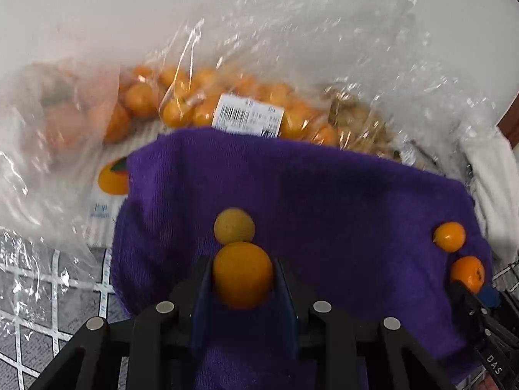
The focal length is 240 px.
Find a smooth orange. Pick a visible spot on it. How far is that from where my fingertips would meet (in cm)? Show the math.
Where the fingertips would meet: at (241, 263), depth ≈ 13.1 cm
Smooth orange: at (243, 274), depth ≈ 10.3 cm
Ahead = object depth - fingertip depth = 10.3 - 13.1 = -2.8 cm
Right of the fingertips ≈ 0.1 cm
Down from the fingertips ≈ -0.2 cm
Straight-line distance = sqrt(ahead^2 + right^2 + down^2) = sqrt((-2.8)^2 + 0.1^2 + (-0.2)^2) = 2.8 cm
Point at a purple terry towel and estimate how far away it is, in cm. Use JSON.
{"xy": [351, 222], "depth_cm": 17.8}
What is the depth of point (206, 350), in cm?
11.9
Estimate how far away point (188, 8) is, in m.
0.162
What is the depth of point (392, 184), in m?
0.189
